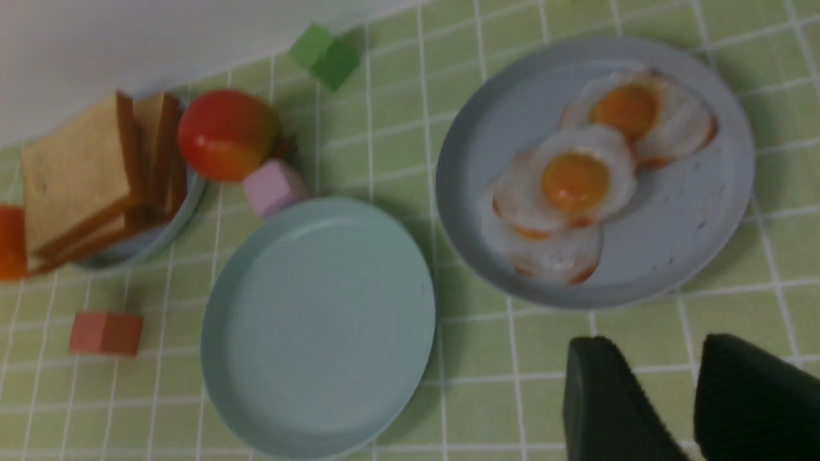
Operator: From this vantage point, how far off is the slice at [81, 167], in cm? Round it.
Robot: 48 centimeters
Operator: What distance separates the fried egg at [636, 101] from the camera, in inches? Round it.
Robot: 14 inches
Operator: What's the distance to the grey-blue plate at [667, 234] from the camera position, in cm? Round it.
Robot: 34 centimeters
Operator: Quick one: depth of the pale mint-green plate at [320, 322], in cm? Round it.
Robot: 41 centimeters
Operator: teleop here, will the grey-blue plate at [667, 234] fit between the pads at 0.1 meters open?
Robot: No
